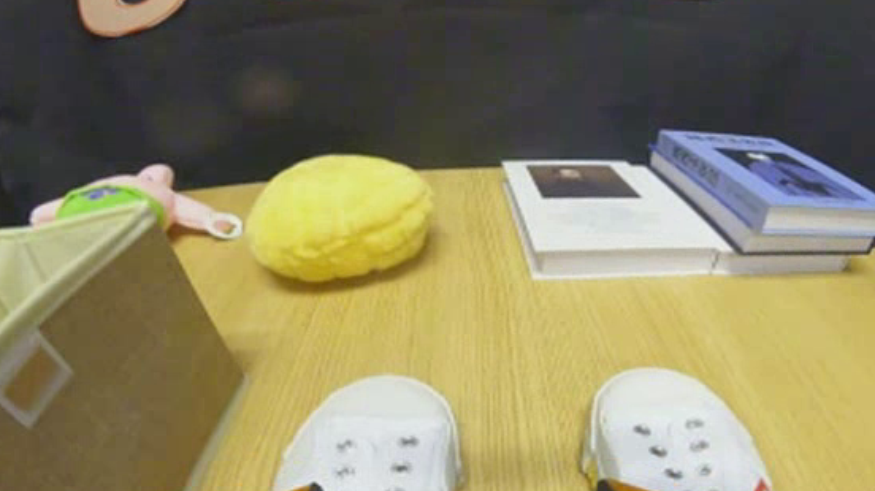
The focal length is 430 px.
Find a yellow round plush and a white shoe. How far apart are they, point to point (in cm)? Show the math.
Yellow round plush: pixel (343, 211), depth ≈ 28.7 cm
White shoe: pixel (668, 444), depth ≈ 15.5 cm
Gap in the image plane ≈ 19.9 cm
Depth gap = 28.7 - 15.5 = 13.2 cm
Distance = sqrt(gap in the image plane^2 + depth gap^2) = sqrt(19.9^2 + 13.2^2) = 23.9 cm
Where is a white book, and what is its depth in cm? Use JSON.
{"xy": [604, 222], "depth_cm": 34.1}
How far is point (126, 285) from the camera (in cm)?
15.9
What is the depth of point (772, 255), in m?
0.294
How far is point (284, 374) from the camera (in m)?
0.244
